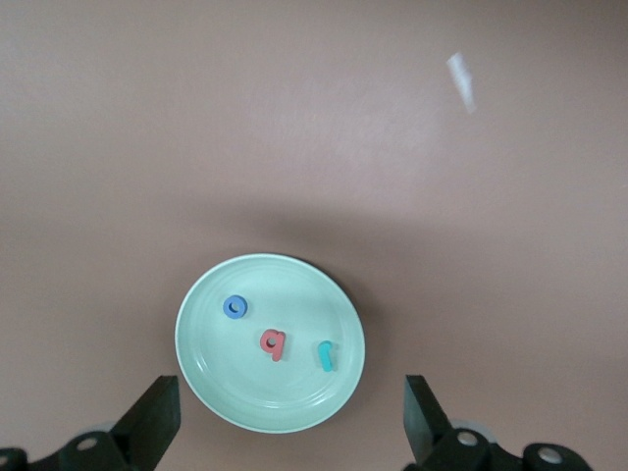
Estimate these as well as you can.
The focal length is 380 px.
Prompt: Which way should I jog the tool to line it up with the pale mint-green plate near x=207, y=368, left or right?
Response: left

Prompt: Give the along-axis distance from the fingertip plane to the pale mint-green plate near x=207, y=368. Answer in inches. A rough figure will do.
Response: roughly 10 in

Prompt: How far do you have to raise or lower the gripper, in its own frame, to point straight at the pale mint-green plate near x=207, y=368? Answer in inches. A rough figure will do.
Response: down by 4 in

